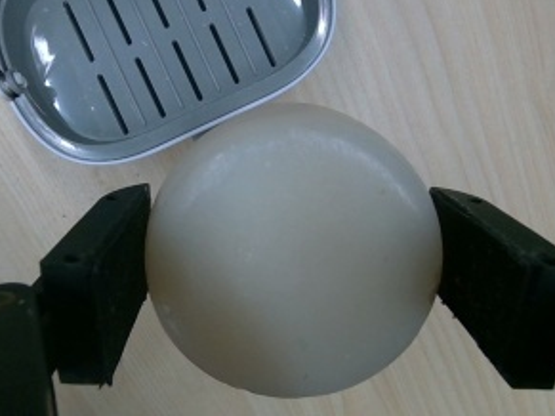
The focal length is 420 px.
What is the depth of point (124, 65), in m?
0.19
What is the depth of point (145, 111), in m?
0.19
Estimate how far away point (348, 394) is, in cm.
26.0
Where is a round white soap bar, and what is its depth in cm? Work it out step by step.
Pixel: (294, 250)
Endpoints: (147, 250), (441, 250)
Apparent size = 441 − 147 = 294 px
Real size ≈ 5.9 cm
Distance = focal length × real size ÷ apparent size = 420 × 5.9 ÷ 294 = 8.4 cm
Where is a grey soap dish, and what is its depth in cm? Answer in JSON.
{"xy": [138, 48], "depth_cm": 18.8}
